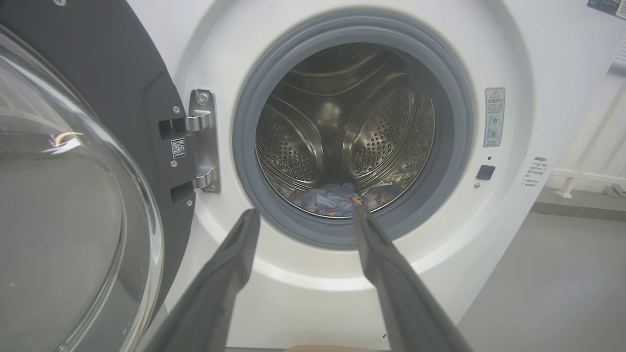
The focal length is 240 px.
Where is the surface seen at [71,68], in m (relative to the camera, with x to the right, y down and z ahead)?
(-0.153, -0.065, 0.143)

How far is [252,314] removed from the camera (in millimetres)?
415

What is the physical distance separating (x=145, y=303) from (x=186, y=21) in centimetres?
25.1

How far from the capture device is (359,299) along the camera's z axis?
41.0 cm

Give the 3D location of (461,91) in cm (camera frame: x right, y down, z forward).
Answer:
(18.2, -9.7, 28.7)

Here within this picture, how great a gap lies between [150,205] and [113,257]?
0.338 ft

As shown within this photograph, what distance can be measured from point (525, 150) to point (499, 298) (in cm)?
60.5

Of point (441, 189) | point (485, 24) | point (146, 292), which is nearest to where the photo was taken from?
point (146, 292)

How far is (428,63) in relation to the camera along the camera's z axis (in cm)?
27.1

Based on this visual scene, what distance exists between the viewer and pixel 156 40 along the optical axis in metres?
0.23

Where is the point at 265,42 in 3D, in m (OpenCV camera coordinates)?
(-0.051, -0.138, 0.256)

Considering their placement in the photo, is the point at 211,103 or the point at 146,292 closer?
the point at 146,292

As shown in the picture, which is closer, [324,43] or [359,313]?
[324,43]

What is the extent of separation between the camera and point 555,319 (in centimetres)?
62.0

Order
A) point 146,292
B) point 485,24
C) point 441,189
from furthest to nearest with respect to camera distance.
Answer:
point 441,189 → point 485,24 → point 146,292

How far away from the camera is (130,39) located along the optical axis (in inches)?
6.75

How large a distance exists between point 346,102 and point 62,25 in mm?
529

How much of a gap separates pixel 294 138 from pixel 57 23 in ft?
1.69

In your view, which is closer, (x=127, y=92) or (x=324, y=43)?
(x=127, y=92)

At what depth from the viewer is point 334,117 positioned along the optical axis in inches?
24.57

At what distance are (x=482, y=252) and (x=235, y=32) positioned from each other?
1.547ft

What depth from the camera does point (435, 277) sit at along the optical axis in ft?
1.31

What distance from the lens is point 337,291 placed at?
401mm
